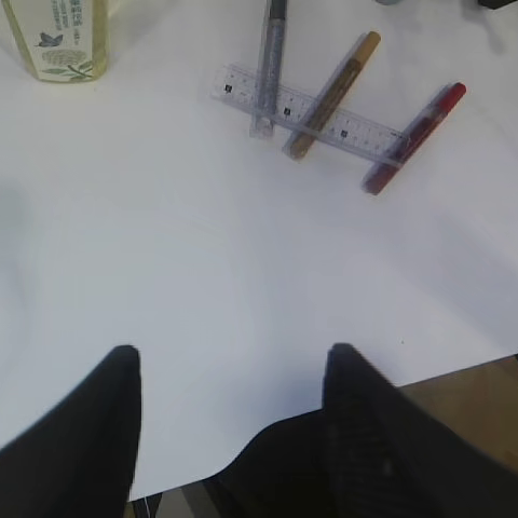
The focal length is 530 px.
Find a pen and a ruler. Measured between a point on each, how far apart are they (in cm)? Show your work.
Pen: at (435, 113), depth ≈ 45.4 cm
Ruler: at (349, 132), depth ≈ 43.7 cm
Difference across the image ≈ 7.9 cm
Depth difference = 45.4 - 43.7 = 1.7 cm
Straight-line distance = √(difference across the image² + depth difference²) = √(7.9² + 1.7²) = 8.1 cm
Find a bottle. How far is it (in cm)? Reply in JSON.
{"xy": [62, 37], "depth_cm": 32.4}
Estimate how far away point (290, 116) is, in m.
0.425
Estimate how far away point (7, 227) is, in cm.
37.9
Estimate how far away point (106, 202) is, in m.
0.396
